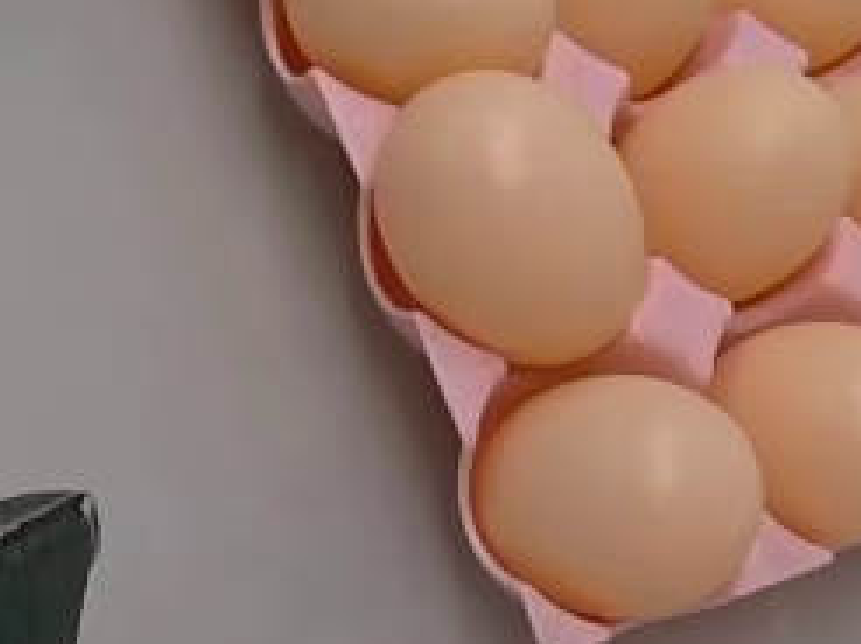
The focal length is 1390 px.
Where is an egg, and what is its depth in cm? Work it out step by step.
Position in the image: (614, 488)
Endpoints: (474, 498), (761, 498)
Apparent size = 761 - 474 = 287 px
Actual size: about 4.4 cm
Depth = focal length * actual size / apparent size = 1390 * 4.4 / 287 = 21.3 cm
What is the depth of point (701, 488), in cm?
20.8
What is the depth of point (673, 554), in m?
0.207
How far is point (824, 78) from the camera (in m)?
0.281
